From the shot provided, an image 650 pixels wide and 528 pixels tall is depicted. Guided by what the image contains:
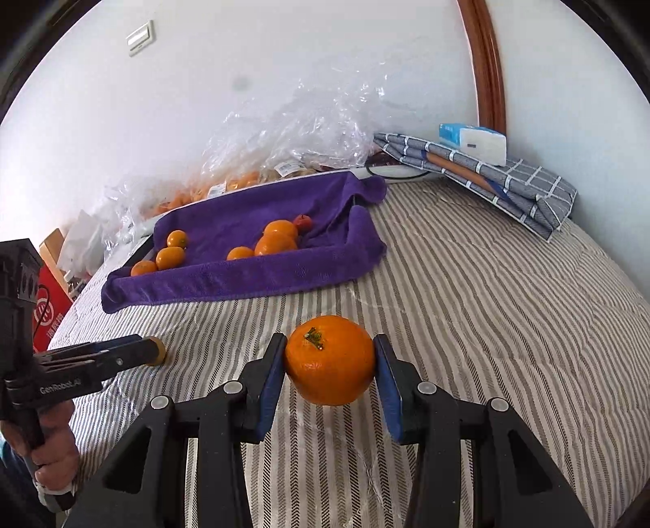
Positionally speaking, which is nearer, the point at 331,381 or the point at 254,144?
the point at 331,381

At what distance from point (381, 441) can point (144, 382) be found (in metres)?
0.195

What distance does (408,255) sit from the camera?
0.758 ft

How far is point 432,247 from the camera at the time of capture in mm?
234

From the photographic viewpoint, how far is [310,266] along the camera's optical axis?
7.91 inches

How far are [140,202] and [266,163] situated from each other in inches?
11.15

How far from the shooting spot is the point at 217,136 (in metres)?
0.460

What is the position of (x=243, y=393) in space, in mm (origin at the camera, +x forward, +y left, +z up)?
(74, 29, -40)

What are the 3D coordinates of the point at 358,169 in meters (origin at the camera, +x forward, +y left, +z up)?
(0.366, -0.045, 0.168)

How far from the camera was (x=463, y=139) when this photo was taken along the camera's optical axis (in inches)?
12.23

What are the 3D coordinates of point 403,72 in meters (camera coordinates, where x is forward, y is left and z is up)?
(0.399, -0.163, 0.452)

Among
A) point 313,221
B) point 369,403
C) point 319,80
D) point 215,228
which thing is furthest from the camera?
point 319,80

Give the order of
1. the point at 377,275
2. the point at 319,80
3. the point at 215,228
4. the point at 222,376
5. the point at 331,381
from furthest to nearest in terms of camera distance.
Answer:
the point at 319,80
the point at 215,228
the point at 377,275
the point at 222,376
the point at 331,381

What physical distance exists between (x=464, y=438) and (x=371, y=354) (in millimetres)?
54

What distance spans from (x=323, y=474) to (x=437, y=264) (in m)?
0.191

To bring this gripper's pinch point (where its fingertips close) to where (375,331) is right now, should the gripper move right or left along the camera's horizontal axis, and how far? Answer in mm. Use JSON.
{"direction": "right", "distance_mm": 31}

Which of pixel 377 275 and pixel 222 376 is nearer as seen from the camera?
pixel 222 376

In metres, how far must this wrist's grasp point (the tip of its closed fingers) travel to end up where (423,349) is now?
0.066

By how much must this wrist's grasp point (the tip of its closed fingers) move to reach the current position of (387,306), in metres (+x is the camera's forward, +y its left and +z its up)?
(0.059, -0.043, 0.014)

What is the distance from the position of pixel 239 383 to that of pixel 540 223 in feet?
1.047

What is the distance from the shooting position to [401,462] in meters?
0.101

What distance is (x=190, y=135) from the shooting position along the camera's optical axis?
1.491ft

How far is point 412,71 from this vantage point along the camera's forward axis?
1.301 feet

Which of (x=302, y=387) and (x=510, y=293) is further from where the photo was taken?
(x=510, y=293)

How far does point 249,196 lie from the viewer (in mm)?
374

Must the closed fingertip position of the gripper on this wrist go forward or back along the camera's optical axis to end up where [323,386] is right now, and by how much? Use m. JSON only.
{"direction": "back", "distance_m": 0.034}

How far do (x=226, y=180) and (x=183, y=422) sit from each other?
49.1 cm
